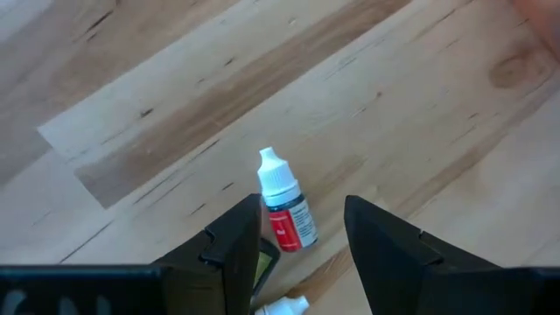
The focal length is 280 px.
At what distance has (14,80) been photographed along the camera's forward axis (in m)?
0.11

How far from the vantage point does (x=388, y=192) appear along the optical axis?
0.510 ft

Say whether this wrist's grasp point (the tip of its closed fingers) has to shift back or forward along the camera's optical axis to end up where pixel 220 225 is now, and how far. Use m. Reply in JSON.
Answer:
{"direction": "back", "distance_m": 0.032}

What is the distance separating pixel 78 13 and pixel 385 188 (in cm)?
16.5

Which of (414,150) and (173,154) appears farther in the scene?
(414,150)

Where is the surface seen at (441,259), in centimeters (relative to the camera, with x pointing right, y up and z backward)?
(3.4, -2.1, -6.1)

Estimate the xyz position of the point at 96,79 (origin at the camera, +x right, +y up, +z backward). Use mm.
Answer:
(-79, 35, -120)

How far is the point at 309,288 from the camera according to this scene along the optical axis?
15.1 centimetres

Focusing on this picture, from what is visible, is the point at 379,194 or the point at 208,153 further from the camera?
the point at 379,194

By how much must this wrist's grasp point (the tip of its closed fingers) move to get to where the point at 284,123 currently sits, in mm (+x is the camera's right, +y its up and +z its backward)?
(-9, 37, -30)

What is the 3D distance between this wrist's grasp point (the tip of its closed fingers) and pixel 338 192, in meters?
0.04

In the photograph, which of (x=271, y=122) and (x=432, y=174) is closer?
(x=271, y=122)

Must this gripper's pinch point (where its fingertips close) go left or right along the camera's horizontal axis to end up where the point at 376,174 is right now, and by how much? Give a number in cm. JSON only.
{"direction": "right", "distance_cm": 4.1}

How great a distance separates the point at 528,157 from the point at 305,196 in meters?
0.14

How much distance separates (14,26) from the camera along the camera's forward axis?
0.11 metres

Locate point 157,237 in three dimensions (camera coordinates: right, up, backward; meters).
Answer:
(-0.058, -0.036, -0.132)

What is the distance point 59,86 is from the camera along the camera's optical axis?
11.7 centimetres

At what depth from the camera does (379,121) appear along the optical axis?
0.15 meters

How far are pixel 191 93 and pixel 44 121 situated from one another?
61mm

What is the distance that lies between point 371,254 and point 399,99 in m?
0.10

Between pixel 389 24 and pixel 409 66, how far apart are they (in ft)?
0.08

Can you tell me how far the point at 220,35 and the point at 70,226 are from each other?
10.8 cm

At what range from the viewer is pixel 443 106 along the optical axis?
0.516ft

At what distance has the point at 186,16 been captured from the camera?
12.5 centimetres

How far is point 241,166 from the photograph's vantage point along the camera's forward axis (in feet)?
0.45
